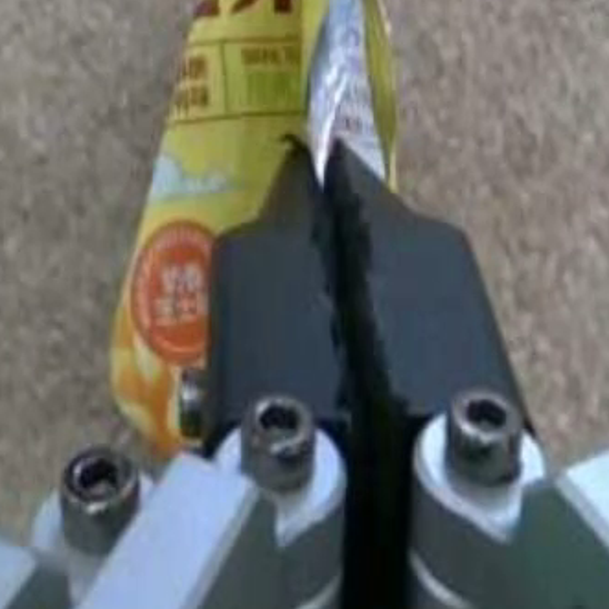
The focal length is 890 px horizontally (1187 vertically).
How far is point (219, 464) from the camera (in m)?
0.09
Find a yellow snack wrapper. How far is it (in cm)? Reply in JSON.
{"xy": [286, 57], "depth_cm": 14.1}
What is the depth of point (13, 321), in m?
0.15
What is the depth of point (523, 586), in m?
0.08
